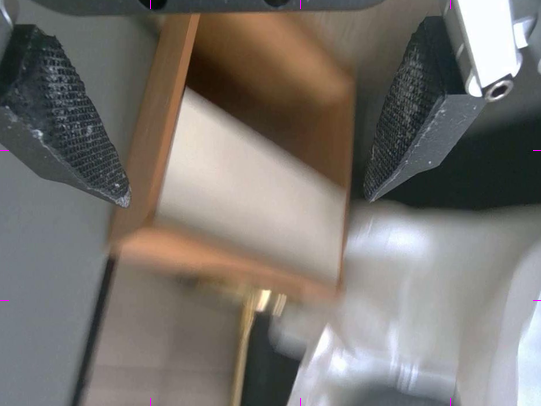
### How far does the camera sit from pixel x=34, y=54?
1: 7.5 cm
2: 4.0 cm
1

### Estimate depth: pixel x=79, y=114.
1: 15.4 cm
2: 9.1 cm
2

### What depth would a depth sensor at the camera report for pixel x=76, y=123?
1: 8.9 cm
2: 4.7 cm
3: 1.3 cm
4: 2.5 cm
1

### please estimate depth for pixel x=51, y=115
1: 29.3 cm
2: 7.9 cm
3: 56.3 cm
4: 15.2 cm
2

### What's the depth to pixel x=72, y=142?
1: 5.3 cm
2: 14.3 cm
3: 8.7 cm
3

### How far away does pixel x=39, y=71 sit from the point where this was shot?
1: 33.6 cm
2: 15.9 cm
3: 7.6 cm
3

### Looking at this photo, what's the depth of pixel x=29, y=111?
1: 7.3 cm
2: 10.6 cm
1

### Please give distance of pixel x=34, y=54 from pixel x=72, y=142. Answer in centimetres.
2.0 cm

